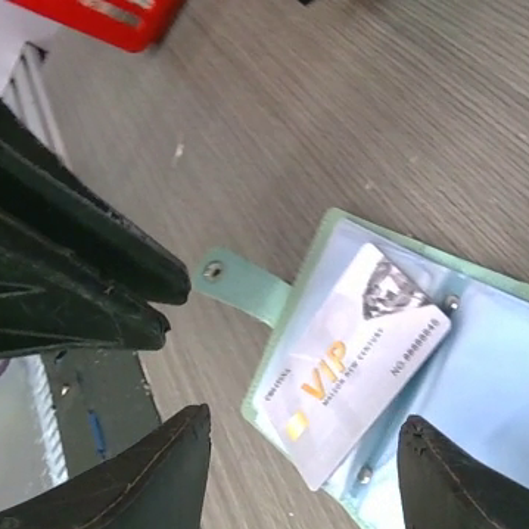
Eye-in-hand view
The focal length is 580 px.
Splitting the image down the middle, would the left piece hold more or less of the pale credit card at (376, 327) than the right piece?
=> less
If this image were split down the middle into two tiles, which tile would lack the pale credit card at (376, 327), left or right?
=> left
